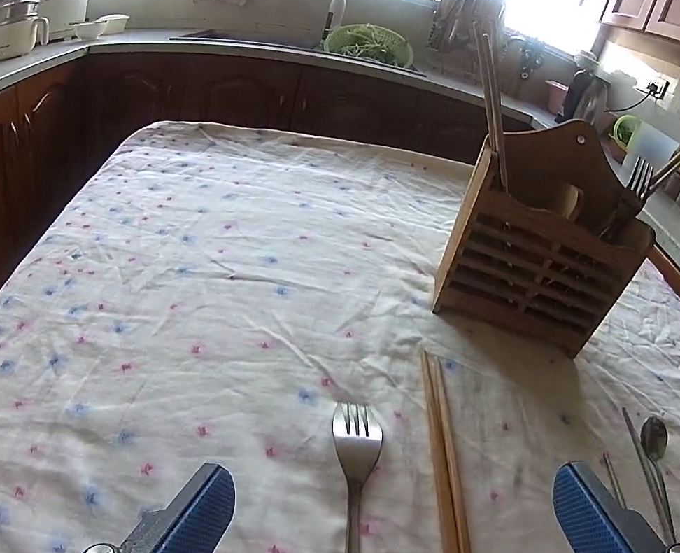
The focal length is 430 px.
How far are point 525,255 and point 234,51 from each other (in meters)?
1.138

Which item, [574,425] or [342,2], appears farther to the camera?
[342,2]

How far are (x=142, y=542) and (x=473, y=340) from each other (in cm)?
30.2

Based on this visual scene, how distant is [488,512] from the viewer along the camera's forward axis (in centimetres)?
20.8

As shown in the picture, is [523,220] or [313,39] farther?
[313,39]

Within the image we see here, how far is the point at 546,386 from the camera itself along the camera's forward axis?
305mm

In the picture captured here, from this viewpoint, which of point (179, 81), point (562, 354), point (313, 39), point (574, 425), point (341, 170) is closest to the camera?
point (574, 425)

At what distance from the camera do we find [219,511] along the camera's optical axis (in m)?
0.095

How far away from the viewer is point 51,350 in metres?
0.240

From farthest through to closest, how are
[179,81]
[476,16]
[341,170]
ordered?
[476,16]
[179,81]
[341,170]

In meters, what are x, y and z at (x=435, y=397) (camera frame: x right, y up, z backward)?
(0.063, -0.080, -0.273)

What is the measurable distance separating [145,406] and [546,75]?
1.843 metres

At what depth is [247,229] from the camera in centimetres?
39.6

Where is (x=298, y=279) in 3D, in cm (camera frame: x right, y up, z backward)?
(-3.4, -0.2, -34.8)

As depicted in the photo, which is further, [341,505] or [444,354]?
[444,354]

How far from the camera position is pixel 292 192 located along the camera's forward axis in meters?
0.473

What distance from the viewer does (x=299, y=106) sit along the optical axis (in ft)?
4.052

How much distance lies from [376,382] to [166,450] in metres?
0.139

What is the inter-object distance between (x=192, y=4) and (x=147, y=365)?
176.9cm

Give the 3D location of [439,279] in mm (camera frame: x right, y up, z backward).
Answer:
(85, -2, -364)

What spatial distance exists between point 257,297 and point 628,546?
289 mm

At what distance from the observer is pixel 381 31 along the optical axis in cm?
138.0

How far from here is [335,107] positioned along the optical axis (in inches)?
48.61
